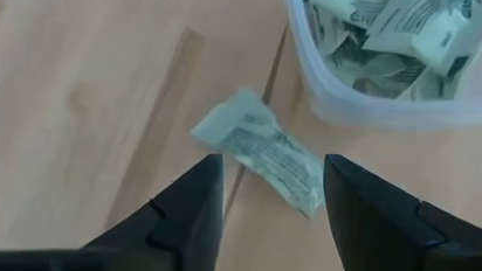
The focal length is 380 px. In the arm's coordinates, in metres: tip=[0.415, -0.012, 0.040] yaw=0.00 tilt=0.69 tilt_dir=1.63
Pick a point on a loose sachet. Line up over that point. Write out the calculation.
Loose sachet: pixel (260, 148)
Where the gripper would land: (277, 191)
Error right in the image ≈ -0.007 m
Error up in the image ≈ 0.016 m
Image right, in the arm's axes = (cos(yaw), sin(yaw)) = (cos(0.00), sin(0.00)) = (1.000, 0.000)
Image up, in the arm's axes = (-sin(yaw), cos(yaw)) = (0.000, 1.000)
Move = error right × image right + error up × image up = -0.007 × (1.000, 0.000) + 0.016 × (0.000, 1.000) = (-0.007, 0.016) m
Target = tip + move = (0.415, -0.012) + (-0.007, 0.016) = (0.408, 0.004) m
Distance to move = √((-0.007)² + 0.016²) = 0.017 m
Lined up already (within 0.02 m)? 0.017 < 0.02, so yes
